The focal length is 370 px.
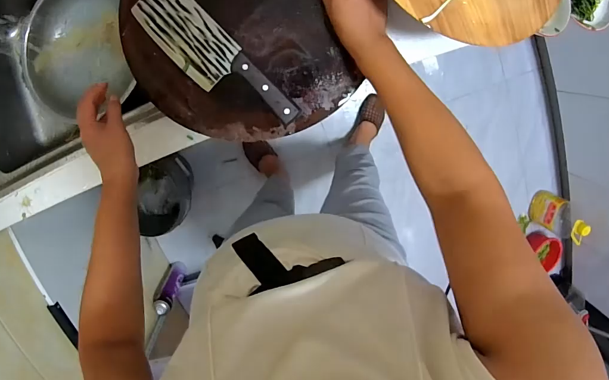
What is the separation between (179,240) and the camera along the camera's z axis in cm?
138.0

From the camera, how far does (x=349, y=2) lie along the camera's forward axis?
39.5 centimetres

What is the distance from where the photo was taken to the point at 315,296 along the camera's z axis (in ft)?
1.07

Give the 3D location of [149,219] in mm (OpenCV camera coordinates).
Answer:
(-562, 119, 1250)

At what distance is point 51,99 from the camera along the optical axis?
633mm

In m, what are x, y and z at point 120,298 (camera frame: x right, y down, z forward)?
(-0.206, 0.127, 0.364)

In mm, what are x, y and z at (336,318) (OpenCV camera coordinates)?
(26, 110, 298)

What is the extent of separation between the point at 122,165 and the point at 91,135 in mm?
60

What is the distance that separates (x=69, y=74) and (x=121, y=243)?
441mm

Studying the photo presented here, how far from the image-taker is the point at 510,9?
0.36m

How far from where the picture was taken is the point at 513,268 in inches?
10.05

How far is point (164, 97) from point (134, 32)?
0.11 metres

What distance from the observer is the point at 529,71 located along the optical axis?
1.28 metres

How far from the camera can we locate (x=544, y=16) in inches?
14.10

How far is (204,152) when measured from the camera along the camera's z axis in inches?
50.59
